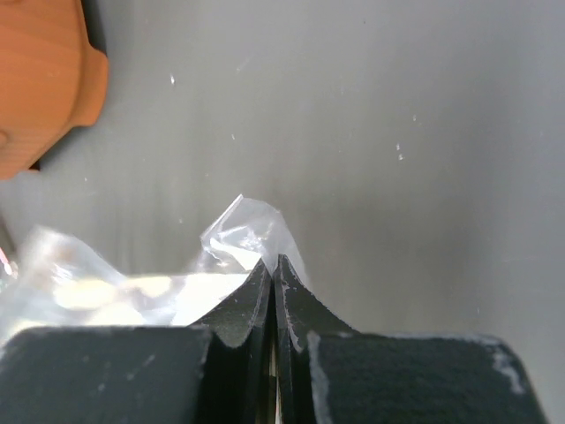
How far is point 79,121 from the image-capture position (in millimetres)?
316

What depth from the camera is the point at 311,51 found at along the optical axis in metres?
0.193

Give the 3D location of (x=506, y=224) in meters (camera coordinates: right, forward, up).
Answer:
(0.095, 0.146, -0.004)

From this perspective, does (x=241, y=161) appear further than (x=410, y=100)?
Yes

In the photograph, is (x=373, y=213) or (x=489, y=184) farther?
(x=373, y=213)

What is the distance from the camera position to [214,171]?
0.241 metres

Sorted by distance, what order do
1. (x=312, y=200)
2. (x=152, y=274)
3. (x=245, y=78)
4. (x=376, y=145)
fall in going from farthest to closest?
(x=152, y=274) > (x=245, y=78) > (x=312, y=200) > (x=376, y=145)

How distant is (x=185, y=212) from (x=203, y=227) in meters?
0.022

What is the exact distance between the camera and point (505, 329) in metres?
0.148

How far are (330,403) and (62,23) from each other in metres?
0.347

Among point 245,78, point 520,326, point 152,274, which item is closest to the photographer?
point 520,326

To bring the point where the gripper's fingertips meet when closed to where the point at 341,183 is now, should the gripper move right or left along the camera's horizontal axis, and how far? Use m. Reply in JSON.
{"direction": "right", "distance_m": 0.036}

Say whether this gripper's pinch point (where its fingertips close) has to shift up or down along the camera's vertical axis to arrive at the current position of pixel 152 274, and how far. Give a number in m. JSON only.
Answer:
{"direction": "down", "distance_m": 0.030}

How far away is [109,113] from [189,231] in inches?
5.81

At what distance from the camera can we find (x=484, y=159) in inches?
5.86

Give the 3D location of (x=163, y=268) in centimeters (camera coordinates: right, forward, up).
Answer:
(-9.7, 28.1, -4.4)

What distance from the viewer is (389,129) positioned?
17.1 centimetres

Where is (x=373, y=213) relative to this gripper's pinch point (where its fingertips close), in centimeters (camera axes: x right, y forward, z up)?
(5.1, 2.9, 2.1)

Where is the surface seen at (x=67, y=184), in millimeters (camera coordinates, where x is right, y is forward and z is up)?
(-230, 367, 33)

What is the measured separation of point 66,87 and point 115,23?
7.2 centimetres

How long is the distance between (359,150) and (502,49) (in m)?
0.073

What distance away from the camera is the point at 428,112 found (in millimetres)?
160

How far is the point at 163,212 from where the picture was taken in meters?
0.276

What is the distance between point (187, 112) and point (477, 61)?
0.614 ft

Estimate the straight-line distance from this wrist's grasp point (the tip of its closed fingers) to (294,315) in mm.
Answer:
66

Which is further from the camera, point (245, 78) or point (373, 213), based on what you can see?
point (245, 78)

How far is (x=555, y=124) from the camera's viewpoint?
0.134m
